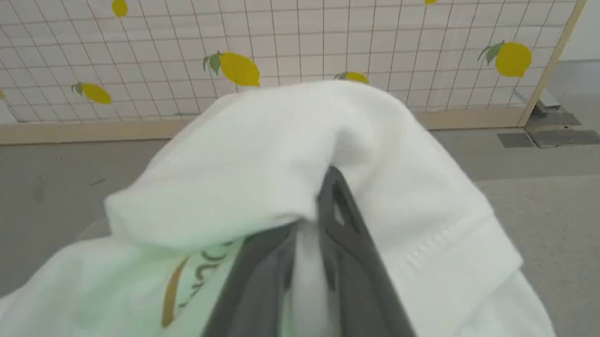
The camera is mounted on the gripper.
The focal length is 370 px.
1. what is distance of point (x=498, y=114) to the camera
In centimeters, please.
91 centimeters.
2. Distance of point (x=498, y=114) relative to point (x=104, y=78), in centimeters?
93 centimeters.
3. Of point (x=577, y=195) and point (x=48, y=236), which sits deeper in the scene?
Point (x=48, y=236).
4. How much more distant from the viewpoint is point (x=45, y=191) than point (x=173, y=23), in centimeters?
16 centimeters.
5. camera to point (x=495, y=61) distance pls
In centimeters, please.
80 centimeters.
